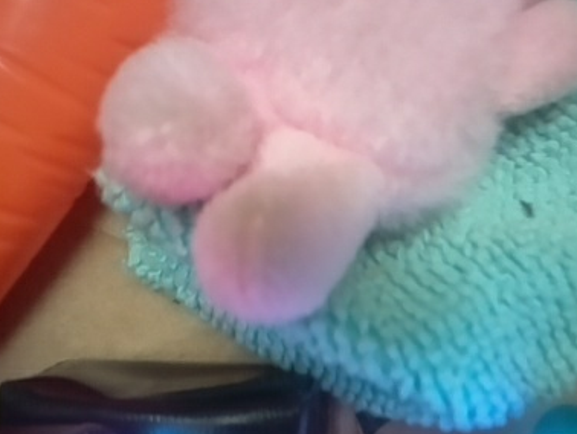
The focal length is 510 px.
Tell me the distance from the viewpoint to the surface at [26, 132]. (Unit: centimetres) 6.3 cm
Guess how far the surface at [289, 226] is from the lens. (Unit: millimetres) 46 mm
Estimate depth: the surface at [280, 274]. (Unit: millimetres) 46 mm
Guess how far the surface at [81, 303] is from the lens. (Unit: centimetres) 8.3 cm
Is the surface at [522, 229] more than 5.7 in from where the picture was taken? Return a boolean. false
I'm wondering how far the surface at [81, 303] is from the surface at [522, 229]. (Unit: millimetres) 69 mm
